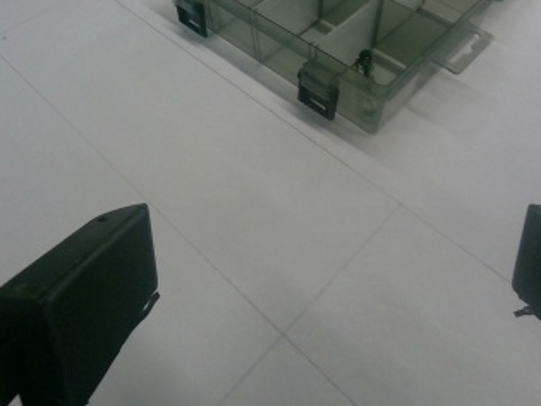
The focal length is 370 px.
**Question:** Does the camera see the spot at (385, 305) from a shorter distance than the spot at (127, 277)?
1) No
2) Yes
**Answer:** 1

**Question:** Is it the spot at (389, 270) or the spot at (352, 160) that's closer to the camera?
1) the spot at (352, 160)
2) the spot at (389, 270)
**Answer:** 2

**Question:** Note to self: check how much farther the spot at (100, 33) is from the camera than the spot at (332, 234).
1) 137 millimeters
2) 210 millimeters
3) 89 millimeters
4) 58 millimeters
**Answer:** 3

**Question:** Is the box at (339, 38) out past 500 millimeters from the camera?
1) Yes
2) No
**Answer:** 2

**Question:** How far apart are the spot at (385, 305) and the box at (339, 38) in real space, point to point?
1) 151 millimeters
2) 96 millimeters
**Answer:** 1

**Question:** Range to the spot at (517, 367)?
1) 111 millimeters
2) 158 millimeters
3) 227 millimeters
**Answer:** 2

